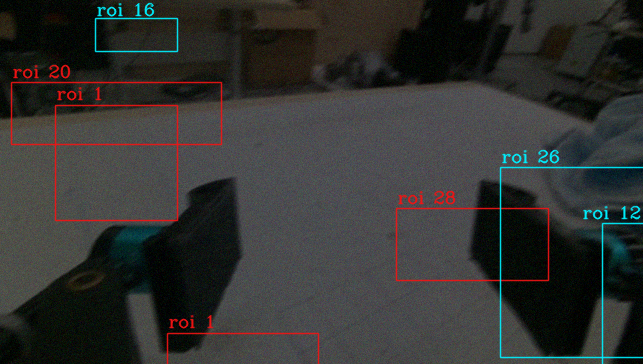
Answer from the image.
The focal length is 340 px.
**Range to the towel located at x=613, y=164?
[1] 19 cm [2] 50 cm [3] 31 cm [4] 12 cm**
3

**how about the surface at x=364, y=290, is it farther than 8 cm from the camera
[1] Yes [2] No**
1

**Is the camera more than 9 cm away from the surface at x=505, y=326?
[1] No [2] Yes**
2

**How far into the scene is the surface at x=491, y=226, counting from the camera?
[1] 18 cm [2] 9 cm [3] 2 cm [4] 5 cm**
2

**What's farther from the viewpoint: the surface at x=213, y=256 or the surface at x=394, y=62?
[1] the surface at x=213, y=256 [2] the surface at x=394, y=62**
2

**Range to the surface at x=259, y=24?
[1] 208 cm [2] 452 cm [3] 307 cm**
1

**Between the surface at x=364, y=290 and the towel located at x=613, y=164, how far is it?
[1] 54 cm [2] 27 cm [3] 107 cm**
2

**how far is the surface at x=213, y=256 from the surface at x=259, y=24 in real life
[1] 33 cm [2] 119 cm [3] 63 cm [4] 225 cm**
4

